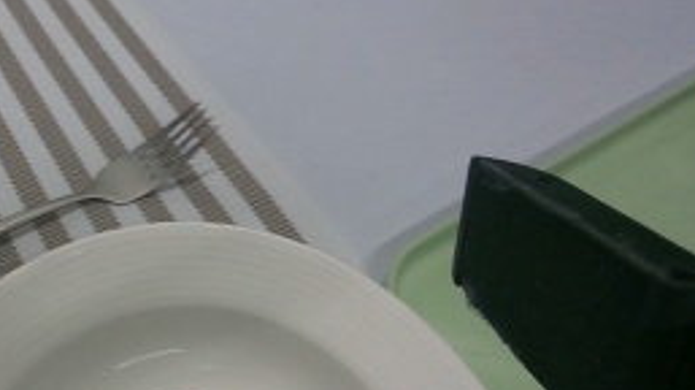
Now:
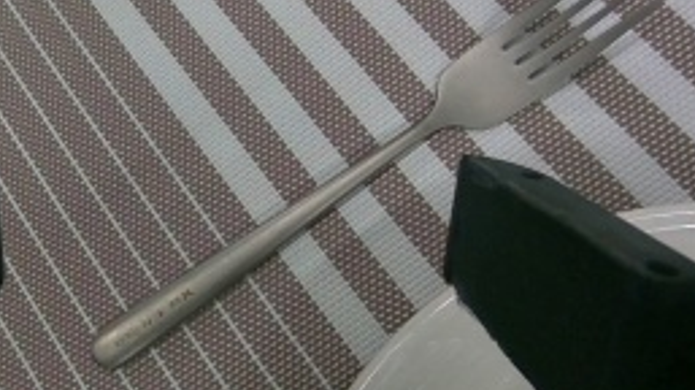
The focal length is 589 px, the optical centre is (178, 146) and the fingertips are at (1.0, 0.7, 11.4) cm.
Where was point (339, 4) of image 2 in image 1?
[50, 123]
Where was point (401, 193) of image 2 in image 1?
[58, 236]
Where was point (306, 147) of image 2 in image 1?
[3, 199]
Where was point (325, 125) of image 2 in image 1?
[20, 189]
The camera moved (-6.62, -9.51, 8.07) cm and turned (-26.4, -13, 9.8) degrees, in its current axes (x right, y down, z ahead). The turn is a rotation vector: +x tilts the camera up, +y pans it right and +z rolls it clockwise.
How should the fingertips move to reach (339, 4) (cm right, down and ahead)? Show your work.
In image 1: (50, 123)
Lens distortion: small
Without the rotation = (50, 123) rotated by (26.4, 13, -9.8) degrees = (152, -157)
Parallax in x = 152 - 339 = -187 px
Pixels from centre = 152 - 178 = -26 px
Depth = (focal length * move right - pixels from centre * move ahead) / parallax = (589 * (-6.62) - (-26) * 8.07) / (-187) = (-3899.18 - (-209.82)) / (-187) = -3689.36 / (-187) = 19.7 cm
Right of the camera = (x - centre x) * depth / focal length = (339 - 178) * 19.7 / 589 = 5.4 cm
Down from the camera = (y - centre y) * depth / focal length = (4 - 146) * 19.7 / 589 = -4.7 cm
Offset = (right, down, depth) - fingertips = (5.4, -4.7, 19.7) - (1.0, 0.7, 11.4) = (4.4, -5.4, 8.3) cm
Between the fingers? no
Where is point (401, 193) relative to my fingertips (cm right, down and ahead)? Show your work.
In image 1: (58, 236)
Lens distortion: small
Without the rotation = (58, 236) rotated by (26.4, 13, -9.8) degrees = (187, -33)
Parallax in y = -33 - 193 = -226 px
Pixels from centre = -33 - 146 = -179 px
Depth = (focal length * move down - pixels from centre * move ahead) / parallax = (589 * (-9.51) - (-179) * 8.07) / (-226) = (-5601.39 - (-1444.53)) / (-226) = -4156.86 / (-226) = 18.4 cm
Right of the camera = (x - centre x) * depth / focal length = (401 - 178) * 18.4 / 589 = 7.0 cm
Down from the camera = (y - centre y) * depth / focal length = (193 - 146) * 18.4 / 589 = 1.5 cm
Offset = (right, down, depth) - fingertips = (7.0, 1.5, 18.4) - (1.0, 0.7, 11.4) = (6.0, 0.8, 7.0) cm
Between the fingers? no
